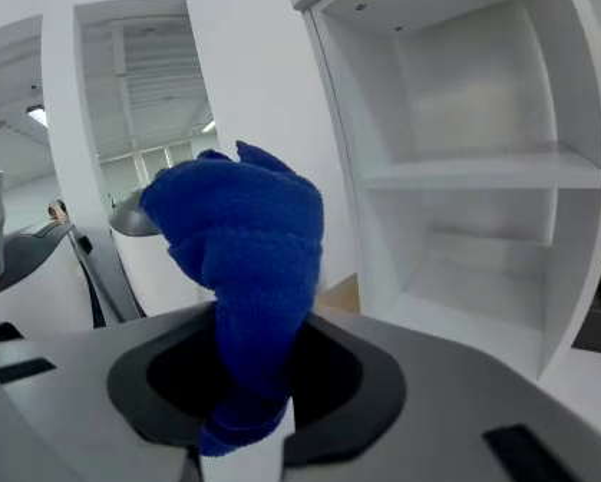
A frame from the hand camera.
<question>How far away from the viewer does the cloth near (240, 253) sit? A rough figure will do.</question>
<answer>8 centimetres</answer>
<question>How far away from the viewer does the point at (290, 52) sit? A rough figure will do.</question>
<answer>52 centimetres</answer>
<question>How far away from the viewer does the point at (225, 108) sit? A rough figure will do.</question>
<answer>95 centimetres</answer>
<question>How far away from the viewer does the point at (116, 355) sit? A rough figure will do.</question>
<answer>5 centimetres</answer>
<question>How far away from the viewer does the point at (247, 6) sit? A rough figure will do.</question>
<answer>52 centimetres</answer>
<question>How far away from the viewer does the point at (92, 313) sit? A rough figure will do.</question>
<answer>49 centimetres</answer>
